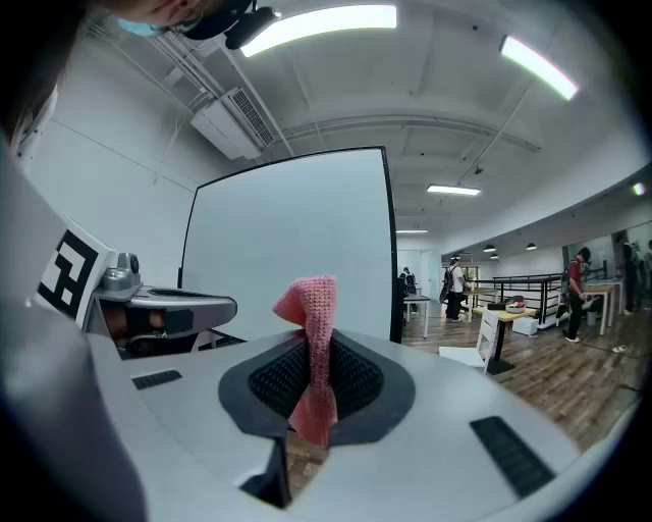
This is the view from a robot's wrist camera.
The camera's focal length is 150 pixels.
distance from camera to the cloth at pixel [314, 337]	3.4 inches
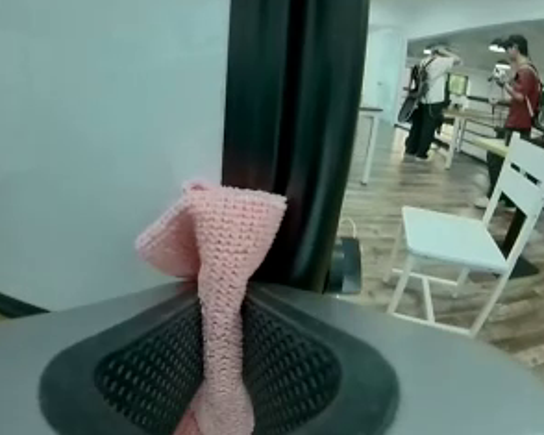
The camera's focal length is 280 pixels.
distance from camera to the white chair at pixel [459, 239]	43.9 inches
